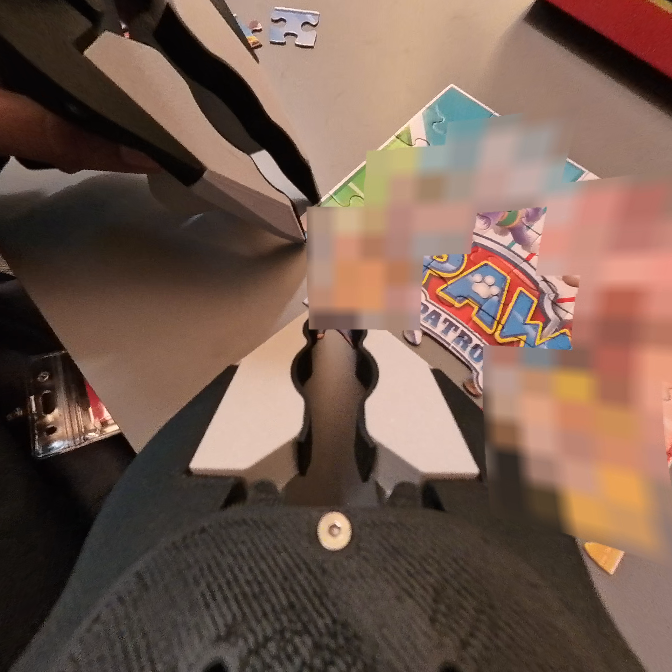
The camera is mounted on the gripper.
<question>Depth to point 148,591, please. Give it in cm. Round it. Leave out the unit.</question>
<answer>4</answer>
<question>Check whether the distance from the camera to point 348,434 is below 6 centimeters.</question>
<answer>no</answer>
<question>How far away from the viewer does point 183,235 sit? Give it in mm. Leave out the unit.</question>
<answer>168</answer>
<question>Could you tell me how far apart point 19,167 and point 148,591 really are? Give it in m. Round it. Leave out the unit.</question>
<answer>0.26</answer>
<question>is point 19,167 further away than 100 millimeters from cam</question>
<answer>yes</answer>
